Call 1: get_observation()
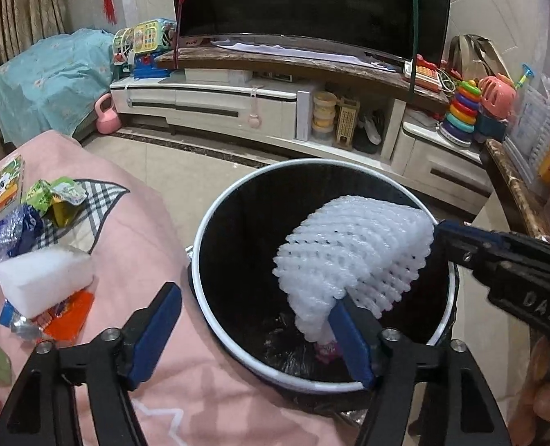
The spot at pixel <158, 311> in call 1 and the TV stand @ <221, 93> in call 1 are 104.5 cm apart.
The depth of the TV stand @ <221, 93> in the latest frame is 94.0 cm.
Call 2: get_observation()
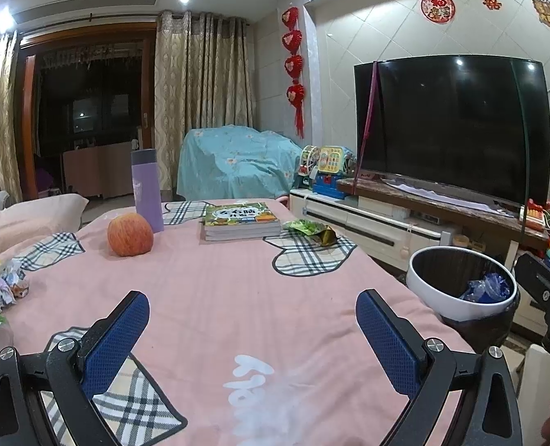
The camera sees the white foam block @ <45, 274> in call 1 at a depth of 12.1 cm.
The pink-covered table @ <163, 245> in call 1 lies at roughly 21.0 cm from the camera.
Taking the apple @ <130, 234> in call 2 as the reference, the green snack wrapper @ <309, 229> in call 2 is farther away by 7.9 cm.
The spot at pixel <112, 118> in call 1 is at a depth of 123.6 cm.
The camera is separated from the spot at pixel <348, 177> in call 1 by 24.0 cm.
